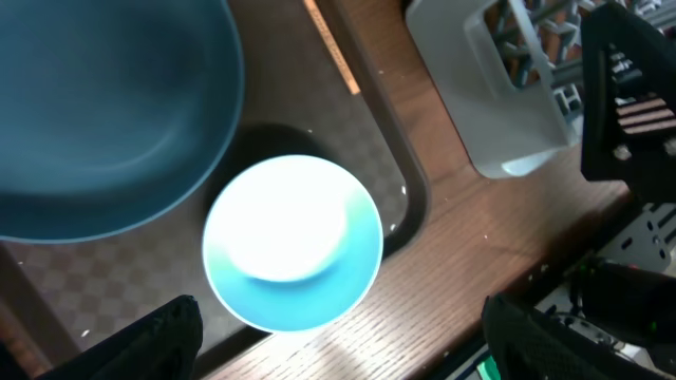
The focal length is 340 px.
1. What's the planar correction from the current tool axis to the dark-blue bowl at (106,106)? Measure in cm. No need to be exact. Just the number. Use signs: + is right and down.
[-16, -2]
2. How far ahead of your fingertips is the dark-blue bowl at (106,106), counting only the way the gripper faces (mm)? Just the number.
165
